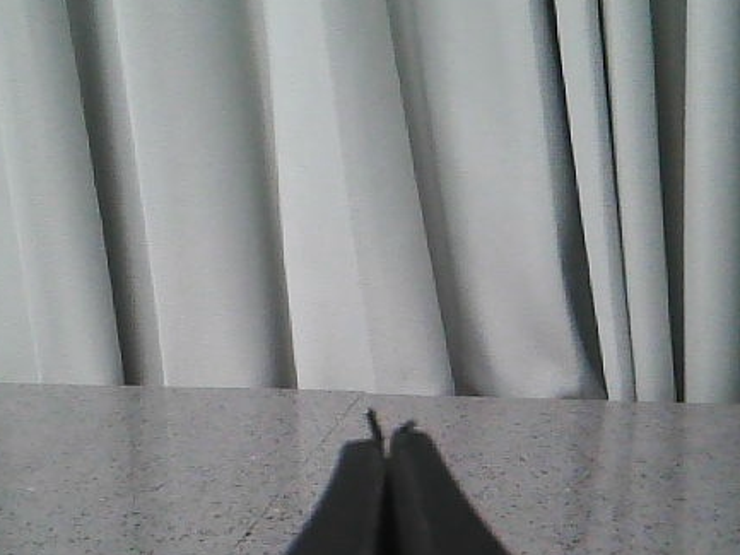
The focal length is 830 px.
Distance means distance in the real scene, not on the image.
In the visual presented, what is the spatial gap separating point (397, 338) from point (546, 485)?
0.705 feet

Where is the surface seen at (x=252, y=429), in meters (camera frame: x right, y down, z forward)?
(-0.083, 0.108, 0.597)

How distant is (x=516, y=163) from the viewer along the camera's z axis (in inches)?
25.17

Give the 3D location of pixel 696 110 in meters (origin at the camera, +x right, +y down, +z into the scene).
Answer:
(0.231, -0.118, 0.587)

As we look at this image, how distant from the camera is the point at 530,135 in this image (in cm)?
62.7

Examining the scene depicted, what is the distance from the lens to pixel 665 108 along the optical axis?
1.994ft

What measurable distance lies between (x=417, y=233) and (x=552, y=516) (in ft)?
0.922

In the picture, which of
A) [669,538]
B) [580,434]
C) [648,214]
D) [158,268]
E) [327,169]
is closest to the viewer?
[669,538]

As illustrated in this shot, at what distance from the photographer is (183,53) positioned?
67.5 centimetres

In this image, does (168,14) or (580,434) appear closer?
(580,434)

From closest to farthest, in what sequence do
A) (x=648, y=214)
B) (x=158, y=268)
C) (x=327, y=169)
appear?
(x=648, y=214) < (x=327, y=169) < (x=158, y=268)

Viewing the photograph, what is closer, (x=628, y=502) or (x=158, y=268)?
(x=628, y=502)

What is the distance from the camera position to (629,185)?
1.973 feet

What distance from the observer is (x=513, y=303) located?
0.674 m

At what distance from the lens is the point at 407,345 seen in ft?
2.196

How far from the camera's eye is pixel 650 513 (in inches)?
17.31

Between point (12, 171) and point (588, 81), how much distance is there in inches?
18.47

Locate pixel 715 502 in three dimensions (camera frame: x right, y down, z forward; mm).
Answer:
(185, 121, 448)

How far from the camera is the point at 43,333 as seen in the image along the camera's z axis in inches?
29.27

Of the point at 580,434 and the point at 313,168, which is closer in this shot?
the point at 580,434

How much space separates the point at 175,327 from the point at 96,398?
84 millimetres

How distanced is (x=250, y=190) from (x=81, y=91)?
0.169 metres
